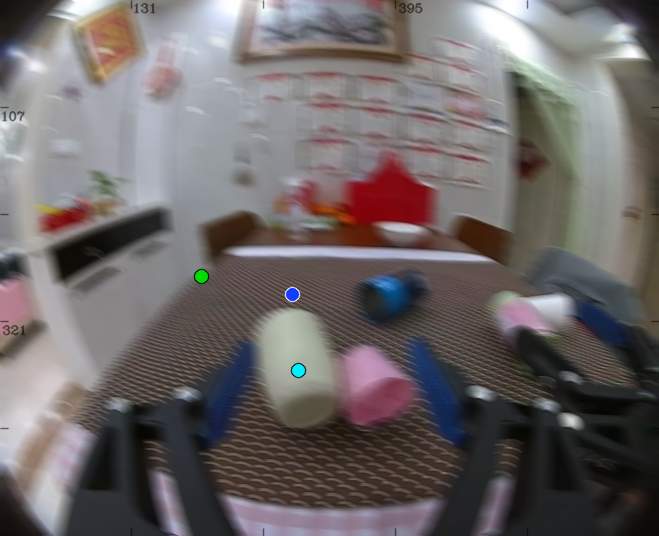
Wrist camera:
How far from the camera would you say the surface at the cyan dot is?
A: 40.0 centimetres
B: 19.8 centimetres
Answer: B
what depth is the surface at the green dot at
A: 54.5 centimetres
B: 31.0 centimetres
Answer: A
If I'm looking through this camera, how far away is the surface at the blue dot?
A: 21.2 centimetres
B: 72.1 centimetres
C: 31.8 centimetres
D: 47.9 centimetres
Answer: D
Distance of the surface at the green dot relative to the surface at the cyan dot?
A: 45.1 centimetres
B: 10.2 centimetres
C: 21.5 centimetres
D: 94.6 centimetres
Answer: A
